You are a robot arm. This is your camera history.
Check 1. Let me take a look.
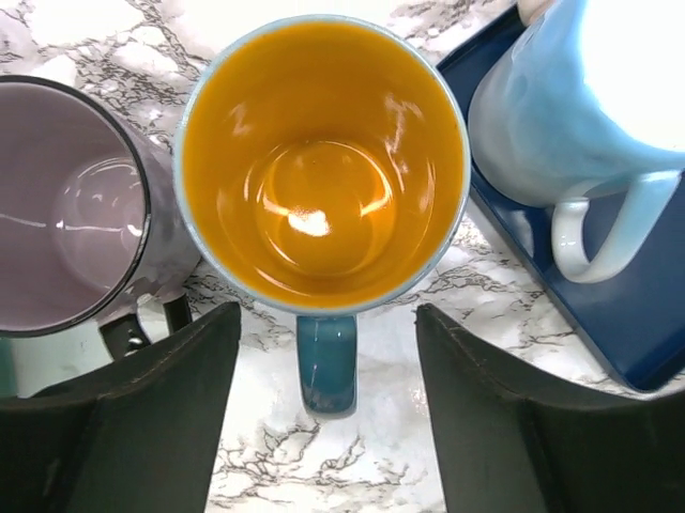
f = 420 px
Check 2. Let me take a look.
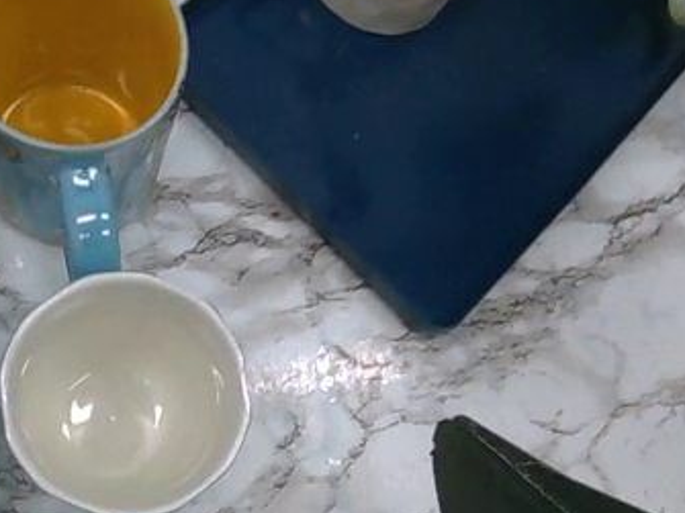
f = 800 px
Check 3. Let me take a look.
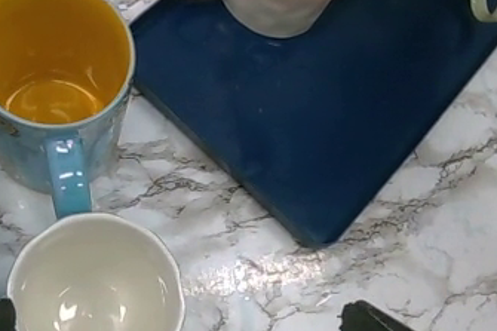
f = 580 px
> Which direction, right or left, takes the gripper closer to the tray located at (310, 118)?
right
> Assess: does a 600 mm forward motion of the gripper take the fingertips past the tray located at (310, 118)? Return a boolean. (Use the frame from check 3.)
true
